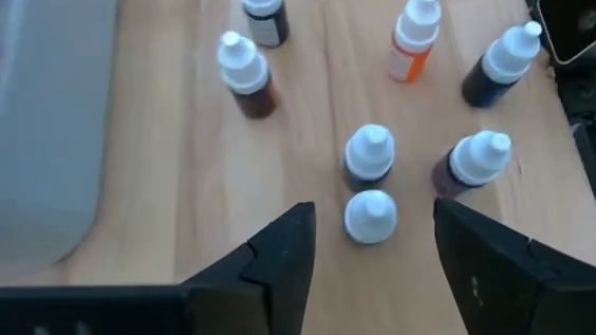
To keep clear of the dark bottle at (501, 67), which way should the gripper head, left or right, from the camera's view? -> left
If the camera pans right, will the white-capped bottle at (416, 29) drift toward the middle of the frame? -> yes
